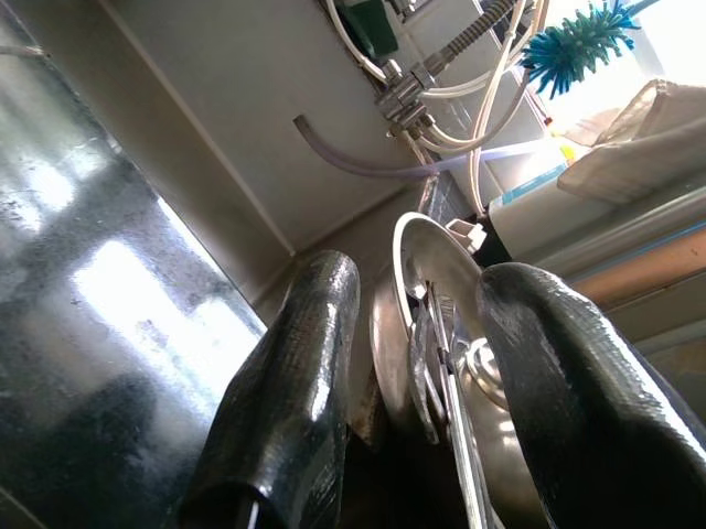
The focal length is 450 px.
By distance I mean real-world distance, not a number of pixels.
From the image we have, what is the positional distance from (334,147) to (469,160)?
157 mm

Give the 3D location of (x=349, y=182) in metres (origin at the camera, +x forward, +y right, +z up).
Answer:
(0.541, -0.004, 0.094)

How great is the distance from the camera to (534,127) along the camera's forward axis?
51.1 cm

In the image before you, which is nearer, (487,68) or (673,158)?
(673,158)

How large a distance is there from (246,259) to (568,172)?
1.156 feet

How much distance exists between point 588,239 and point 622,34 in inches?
6.80

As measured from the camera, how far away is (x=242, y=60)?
1.667 ft

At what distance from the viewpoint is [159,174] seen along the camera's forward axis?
1.517 feet

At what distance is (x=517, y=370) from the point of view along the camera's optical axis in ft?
0.258

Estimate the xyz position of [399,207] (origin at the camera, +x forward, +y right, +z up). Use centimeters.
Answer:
(45.3, 4.8, 5.3)

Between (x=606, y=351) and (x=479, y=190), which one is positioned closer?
(x=606, y=351)

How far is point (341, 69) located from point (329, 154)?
0.314 feet

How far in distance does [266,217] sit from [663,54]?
1.697ft

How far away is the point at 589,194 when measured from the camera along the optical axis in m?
0.422

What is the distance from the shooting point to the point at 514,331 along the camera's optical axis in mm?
81

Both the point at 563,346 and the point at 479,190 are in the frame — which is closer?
the point at 563,346

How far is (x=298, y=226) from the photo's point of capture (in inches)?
22.91

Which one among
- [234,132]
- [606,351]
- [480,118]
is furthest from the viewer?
[234,132]

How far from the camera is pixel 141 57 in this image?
0.529 metres

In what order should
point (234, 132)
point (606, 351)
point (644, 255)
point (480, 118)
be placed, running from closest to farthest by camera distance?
point (606, 351), point (644, 255), point (480, 118), point (234, 132)

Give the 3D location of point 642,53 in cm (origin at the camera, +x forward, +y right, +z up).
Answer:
(51.8, 34.0, 24.2)

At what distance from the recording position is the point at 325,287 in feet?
0.268

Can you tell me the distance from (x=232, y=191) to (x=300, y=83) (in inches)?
6.14
